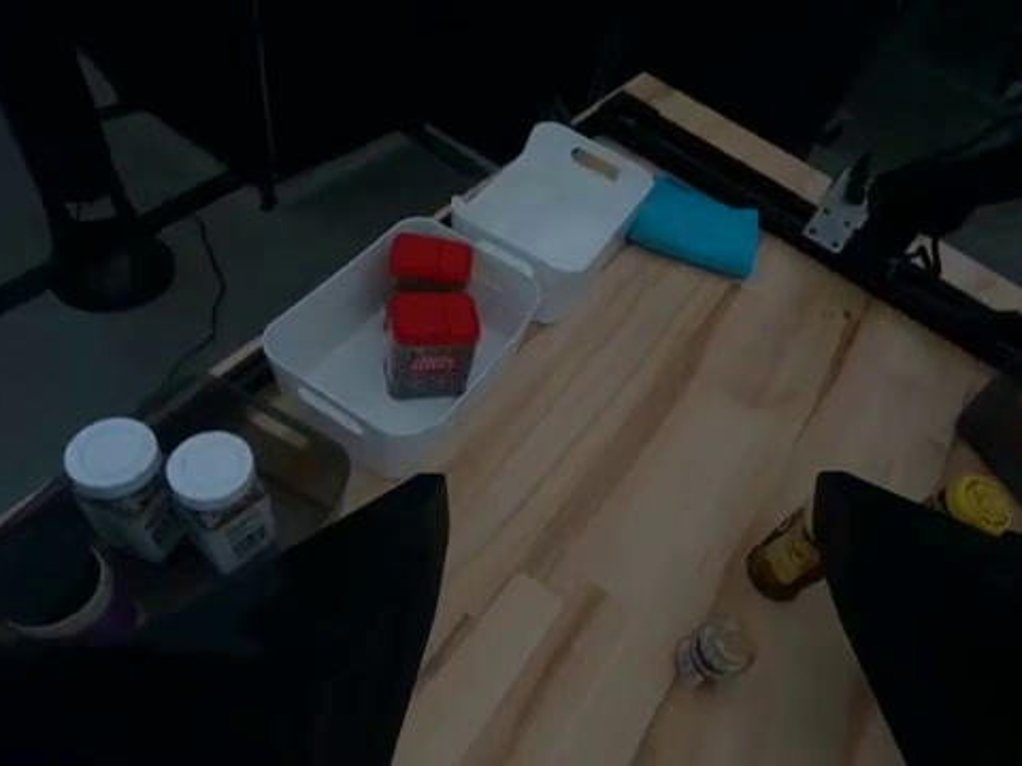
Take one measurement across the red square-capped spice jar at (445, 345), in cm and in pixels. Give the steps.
Actual size ≈ 6.2 cm
Edges: (392, 345), (475, 345)
Size in the image = 475 - 392 = 83 px
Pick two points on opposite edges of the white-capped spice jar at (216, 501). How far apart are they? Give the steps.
Actual size ≈ 4.6 cm
Edges: (183, 518), (257, 481)
Size in the image = √((257 - 183)² + (518 - 481)²) = 83 px
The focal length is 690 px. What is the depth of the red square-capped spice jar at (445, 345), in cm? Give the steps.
Depth = focal length · actual size / size in the image = 690 · 6.2 / 83 = 51.5 cm
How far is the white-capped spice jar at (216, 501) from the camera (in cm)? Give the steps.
Depth = focal length · actual size / size in the image = 690 · 4.6 / 83 = 38.2 cm
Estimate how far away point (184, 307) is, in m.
1.535
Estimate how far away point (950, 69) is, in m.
3.204
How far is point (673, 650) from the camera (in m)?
0.511
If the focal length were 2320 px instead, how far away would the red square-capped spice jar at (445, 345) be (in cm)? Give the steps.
Depth = focal length · actual size / size in the image = 2320 · 6.2 / 83 = 173.3 cm
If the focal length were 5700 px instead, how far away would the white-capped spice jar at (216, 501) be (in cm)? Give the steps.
Depth = focal length · actual size / size in the image = 5700 · 4.6 / 83 = 315.9 cm
